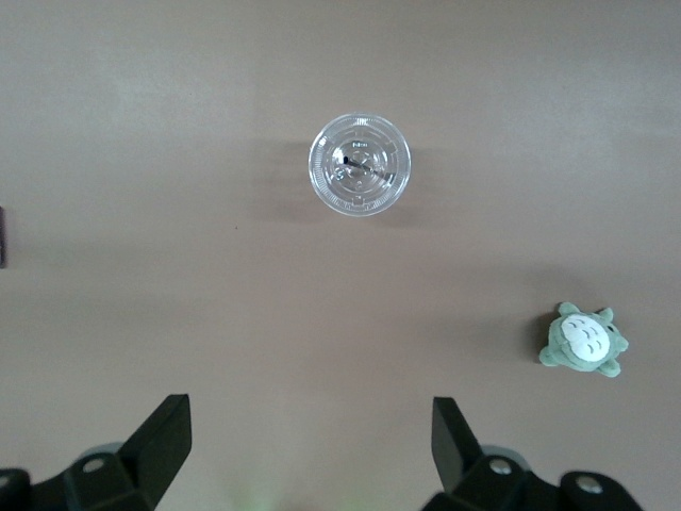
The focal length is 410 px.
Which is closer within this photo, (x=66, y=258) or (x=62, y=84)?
(x=62, y=84)

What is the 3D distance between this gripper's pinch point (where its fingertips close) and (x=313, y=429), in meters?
0.50

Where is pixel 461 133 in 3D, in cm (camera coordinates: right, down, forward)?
(15.1, -15.8, 52.5)

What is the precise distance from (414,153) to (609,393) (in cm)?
45.8

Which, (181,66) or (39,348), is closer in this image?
(181,66)

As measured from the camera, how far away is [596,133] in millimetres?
523

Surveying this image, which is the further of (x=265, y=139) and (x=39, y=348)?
(x=39, y=348)

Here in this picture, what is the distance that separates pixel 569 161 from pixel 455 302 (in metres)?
0.24

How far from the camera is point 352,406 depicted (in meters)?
0.61

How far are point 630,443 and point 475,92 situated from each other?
574 mm

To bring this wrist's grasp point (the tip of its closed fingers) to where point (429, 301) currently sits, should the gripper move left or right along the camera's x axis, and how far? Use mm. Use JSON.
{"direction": "right", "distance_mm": 131}

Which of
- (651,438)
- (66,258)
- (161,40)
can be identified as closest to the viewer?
(161,40)

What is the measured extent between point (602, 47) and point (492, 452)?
579mm

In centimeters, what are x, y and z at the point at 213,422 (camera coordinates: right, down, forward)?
(-19.8, 25.1, 62.4)

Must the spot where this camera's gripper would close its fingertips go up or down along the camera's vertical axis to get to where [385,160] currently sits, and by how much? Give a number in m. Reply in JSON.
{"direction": "up", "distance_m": 0.154}

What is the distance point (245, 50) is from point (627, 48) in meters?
0.47

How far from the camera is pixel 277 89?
0.52 m

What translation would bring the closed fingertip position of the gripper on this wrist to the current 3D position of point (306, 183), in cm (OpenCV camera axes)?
(-3.7, -15.6, 37.8)

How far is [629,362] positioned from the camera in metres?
0.59

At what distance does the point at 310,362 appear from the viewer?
599 mm

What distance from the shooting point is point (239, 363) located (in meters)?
0.60

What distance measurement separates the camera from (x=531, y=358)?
1.949ft

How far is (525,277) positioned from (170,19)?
0.56m

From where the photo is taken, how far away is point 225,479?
64.7 cm

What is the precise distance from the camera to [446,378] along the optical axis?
60.3 centimetres

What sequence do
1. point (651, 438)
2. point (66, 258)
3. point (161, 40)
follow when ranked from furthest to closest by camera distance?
1. point (651, 438)
2. point (66, 258)
3. point (161, 40)

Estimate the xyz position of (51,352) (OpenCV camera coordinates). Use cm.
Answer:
(-42.9, 14.1, 60.0)
